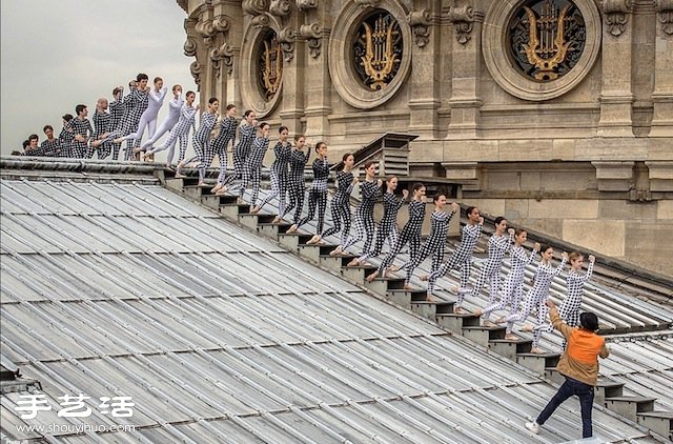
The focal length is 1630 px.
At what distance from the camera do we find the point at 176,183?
27172mm

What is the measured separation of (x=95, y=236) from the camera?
22.5 m

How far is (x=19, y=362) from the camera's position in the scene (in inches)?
666

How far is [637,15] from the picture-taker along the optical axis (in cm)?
3186

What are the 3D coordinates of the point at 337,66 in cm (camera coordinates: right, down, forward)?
(1, -338, 3550)

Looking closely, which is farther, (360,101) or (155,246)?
(360,101)

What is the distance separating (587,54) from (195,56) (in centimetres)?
1315

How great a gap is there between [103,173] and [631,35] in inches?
449

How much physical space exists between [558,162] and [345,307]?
1055cm

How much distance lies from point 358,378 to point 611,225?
13.2 metres

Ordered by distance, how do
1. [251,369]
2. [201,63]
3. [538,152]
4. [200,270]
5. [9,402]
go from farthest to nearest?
1. [201,63]
2. [538,152]
3. [200,270]
4. [251,369]
5. [9,402]

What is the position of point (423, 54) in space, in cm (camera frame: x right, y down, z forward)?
(180, -348, 3378)

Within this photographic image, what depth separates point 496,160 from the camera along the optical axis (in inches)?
1291

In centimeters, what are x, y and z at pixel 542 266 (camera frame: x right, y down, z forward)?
(301, 65, 2383)

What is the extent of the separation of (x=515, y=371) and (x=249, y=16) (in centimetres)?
1768

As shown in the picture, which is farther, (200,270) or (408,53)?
(408,53)

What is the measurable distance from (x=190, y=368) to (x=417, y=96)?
16408mm

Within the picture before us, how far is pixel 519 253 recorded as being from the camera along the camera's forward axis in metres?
23.9

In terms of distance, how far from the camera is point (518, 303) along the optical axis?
951 inches

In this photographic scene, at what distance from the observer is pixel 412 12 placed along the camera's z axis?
111ft

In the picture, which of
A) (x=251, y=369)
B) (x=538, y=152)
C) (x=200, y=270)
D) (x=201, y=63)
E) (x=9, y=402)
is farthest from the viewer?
(x=201, y=63)

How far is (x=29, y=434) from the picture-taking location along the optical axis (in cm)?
1534

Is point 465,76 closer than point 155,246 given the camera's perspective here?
No
